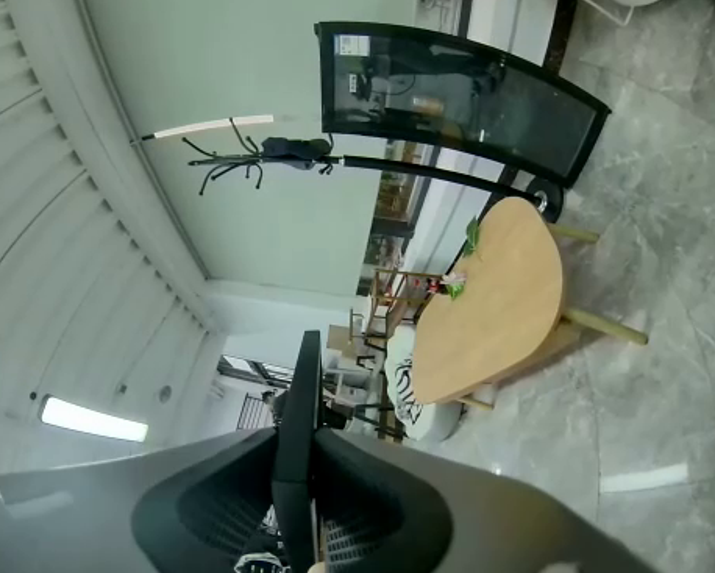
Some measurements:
* **deeper of the surface at [291, 167] and the table at [508, 298]:** the surface at [291, 167]
* **deeper of the surface at [280, 347] and the surface at [149, 252]:** the surface at [280, 347]
* **deeper of the surface at [426, 328] and the surface at [247, 387]:** the surface at [247, 387]
* **deeper of the surface at [464, 203] and the surface at [383, 316]:** the surface at [383, 316]
